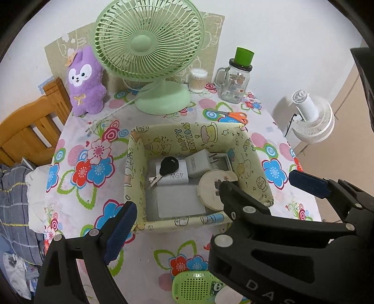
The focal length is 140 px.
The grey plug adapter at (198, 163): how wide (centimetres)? About 4.5cm
